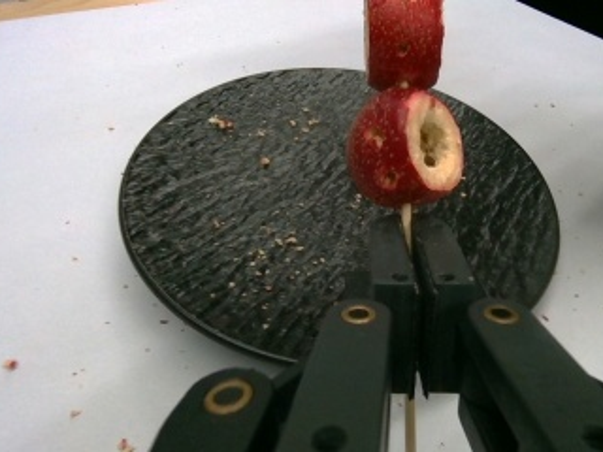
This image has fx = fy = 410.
Between the black textured plate and the red fruit at 404,140, which is further from where the shot was taken?
The black textured plate.
Between the red fruit at 404,140 and the black textured plate at 245,234, what's the distance?
0.124 m.
How much jaw opening does the red fruit at 404,140 require?
0.024 m.
